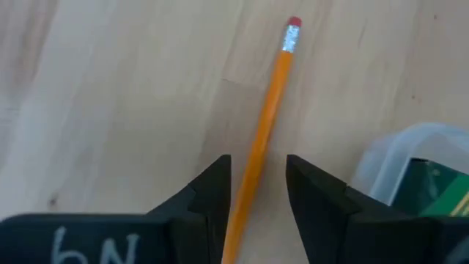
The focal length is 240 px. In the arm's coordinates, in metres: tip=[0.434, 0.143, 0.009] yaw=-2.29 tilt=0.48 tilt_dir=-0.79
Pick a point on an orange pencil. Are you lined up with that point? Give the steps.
Orange pencil: pixel (265, 139)
Going straight down, the gripper lands at: (254, 172)
Offset right in the picture ~ 0.005 m
Offset up in the picture ~ 0.017 m
Picture right, in the arm's axes = (cos(yaw), sin(yaw)) = (cos(-2.29), sin(-2.29)) = (-0.659, -0.752)
Picture up, in the arm's axes = (-sin(yaw), cos(yaw)) = (0.752, -0.659)
Move = offset right * picture right + offset up * picture up = 0.005 * (-0.659, -0.752) + 0.017 * (0.752, -0.659) = (0.009, -0.015) m
Goal = tip + move = (0.434, 0.143) + (0.009, -0.015) = (0.443, 0.128) m
Distance to move = sqrt(0.009**2 + (-0.015)**2) = 0.017 m
Lined up (within 0.02 m)? 0.017 < 0.02, so yes
